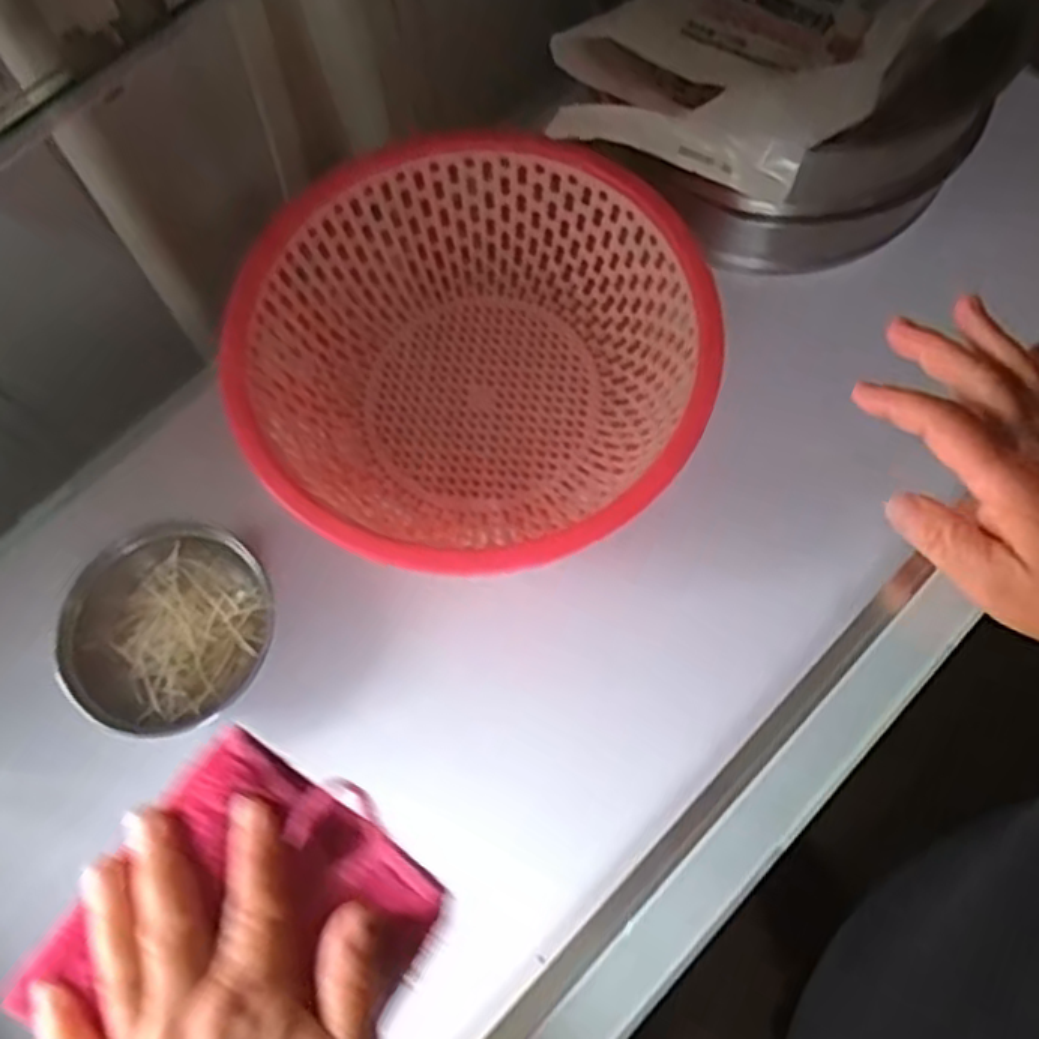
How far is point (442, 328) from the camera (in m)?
0.624
